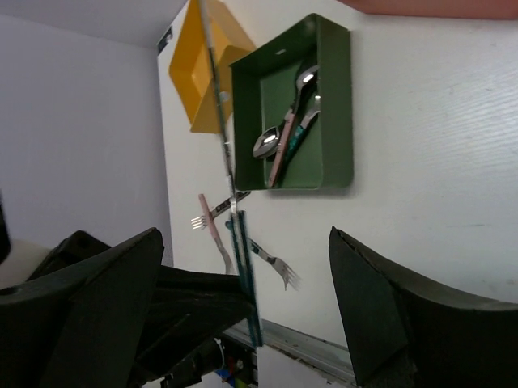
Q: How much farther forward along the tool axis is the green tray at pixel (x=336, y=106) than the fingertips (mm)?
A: Approximately 238 mm.
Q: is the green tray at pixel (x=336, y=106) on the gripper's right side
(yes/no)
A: Yes.
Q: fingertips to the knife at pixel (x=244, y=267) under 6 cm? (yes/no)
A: Yes.
